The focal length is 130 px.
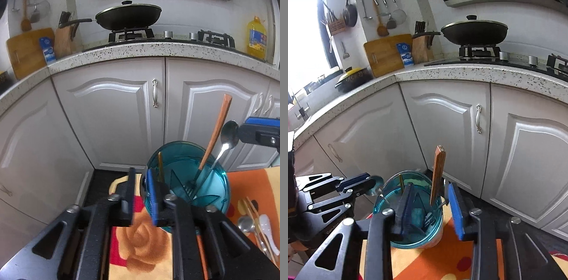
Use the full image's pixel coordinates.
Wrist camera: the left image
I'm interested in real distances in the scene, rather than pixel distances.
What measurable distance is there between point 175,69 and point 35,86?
489 mm

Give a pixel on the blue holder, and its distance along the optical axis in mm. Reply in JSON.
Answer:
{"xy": [186, 148], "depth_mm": 182}

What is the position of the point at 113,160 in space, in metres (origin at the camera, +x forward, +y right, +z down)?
(0.763, -0.156, 0.118)

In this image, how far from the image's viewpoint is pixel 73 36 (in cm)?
57.1

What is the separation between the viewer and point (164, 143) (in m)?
0.613

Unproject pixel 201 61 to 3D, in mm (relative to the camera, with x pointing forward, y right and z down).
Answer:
(329, 190, -243)

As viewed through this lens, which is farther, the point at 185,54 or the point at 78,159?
the point at 78,159

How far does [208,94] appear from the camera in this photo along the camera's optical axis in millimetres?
407

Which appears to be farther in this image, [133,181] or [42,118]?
[42,118]

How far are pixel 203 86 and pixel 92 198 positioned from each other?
826 millimetres

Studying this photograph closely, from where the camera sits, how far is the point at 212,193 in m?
0.165

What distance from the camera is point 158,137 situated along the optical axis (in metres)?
0.583

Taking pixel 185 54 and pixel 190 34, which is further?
pixel 190 34

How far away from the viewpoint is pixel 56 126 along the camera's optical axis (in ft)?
1.630

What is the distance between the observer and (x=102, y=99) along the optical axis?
477 mm

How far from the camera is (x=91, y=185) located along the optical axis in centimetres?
80.3

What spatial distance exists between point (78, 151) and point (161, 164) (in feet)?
2.059

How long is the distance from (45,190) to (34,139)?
8.23 inches
